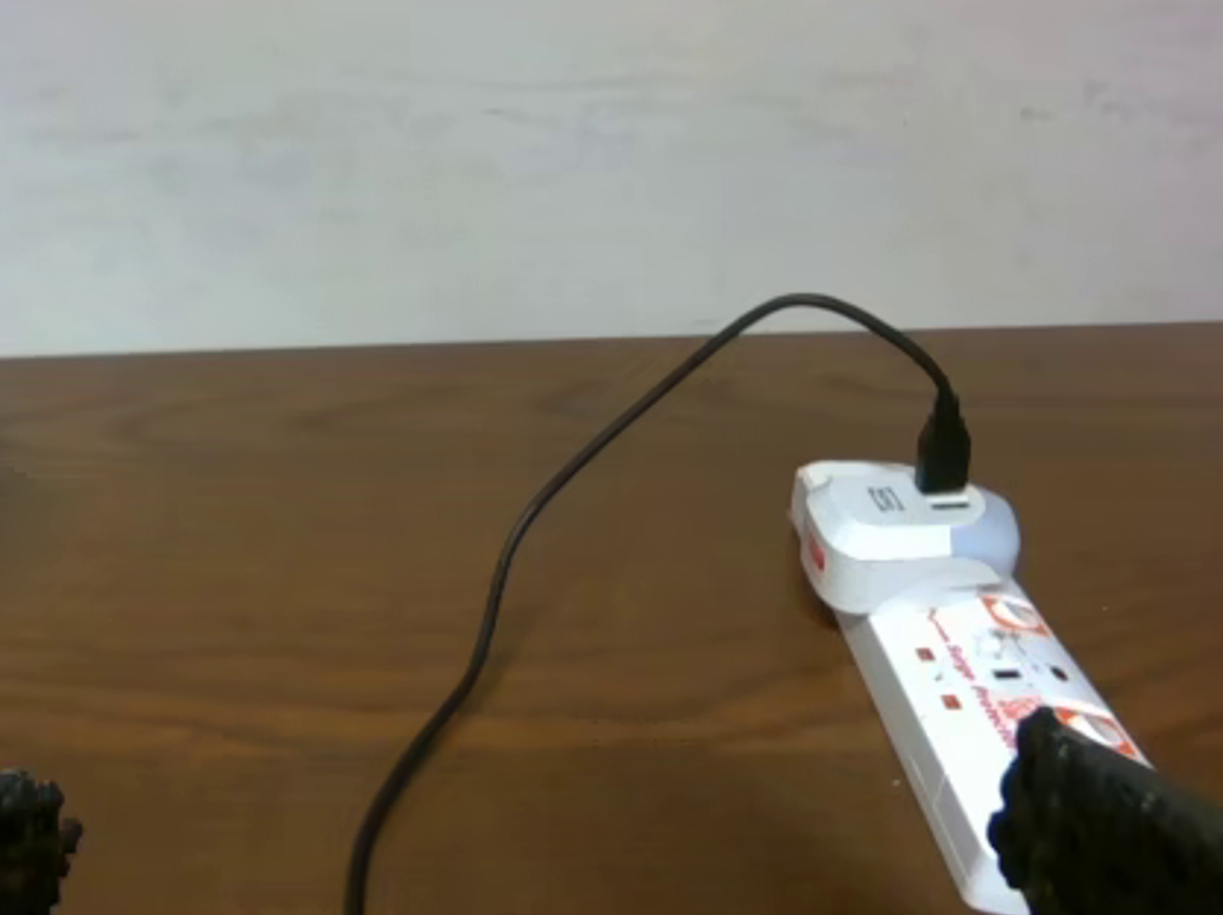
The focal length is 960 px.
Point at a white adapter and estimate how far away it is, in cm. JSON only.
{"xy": [910, 552], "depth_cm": 32.4}
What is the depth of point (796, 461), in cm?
47.7
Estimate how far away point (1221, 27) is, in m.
0.518
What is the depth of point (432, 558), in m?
0.420
